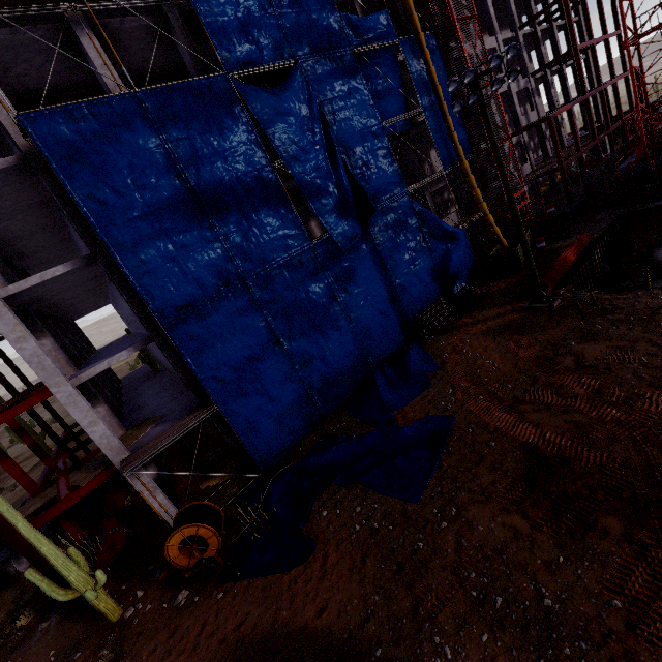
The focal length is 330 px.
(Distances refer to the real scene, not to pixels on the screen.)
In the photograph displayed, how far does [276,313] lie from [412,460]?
8.61 metres

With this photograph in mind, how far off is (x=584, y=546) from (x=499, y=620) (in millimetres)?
2524

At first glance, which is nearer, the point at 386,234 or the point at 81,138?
the point at 81,138

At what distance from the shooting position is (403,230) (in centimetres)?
2019

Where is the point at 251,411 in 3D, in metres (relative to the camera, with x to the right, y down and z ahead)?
(-3.58, 3.63, 14.99)

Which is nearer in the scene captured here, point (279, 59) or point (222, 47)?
point (222, 47)

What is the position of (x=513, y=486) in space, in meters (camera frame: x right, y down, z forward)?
(5.16, 4.40, 9.35)

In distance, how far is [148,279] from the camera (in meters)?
12.8

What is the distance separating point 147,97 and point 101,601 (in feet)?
60.2

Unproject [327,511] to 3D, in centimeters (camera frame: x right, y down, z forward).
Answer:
(-13, 634, 1162)

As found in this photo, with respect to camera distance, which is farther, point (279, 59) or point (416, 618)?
point (279, 59)

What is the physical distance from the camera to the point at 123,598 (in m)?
12.4

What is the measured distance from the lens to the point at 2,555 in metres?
16.7

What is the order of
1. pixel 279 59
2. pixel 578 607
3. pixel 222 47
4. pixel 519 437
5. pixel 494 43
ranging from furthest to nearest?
pixel 494 43 → pixel 279 59 → pixel 222 47 → pixel 519 437 → pixel 578 607

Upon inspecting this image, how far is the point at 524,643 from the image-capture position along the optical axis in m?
6.50

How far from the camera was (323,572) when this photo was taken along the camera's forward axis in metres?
9.67

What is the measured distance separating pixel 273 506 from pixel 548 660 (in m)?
9.26

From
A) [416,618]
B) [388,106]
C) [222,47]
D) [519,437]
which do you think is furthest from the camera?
[388,106]

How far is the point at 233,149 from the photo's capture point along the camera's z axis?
14.5 meters

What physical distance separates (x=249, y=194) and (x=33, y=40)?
9494 millimetres

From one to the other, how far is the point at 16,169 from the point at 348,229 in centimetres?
1370

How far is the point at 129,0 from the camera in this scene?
1378cm

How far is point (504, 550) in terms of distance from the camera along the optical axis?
8.02 m
